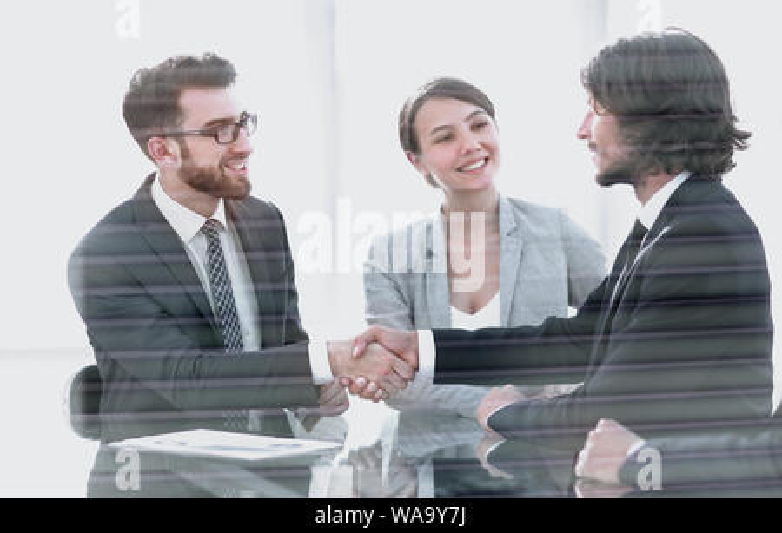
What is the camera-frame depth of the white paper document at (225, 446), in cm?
289.1
